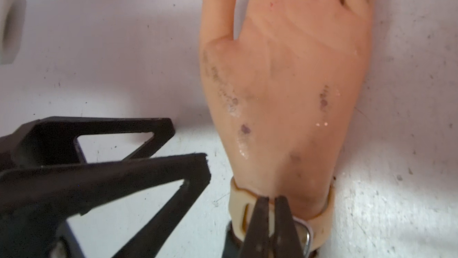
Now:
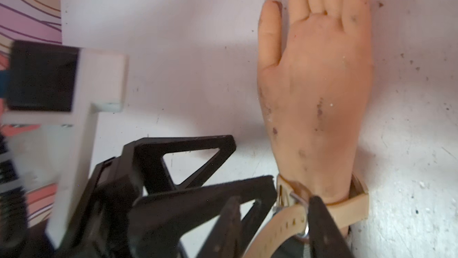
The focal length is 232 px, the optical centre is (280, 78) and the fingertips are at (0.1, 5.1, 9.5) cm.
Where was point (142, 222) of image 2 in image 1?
[0, 200]
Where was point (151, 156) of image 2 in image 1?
[60, 137]
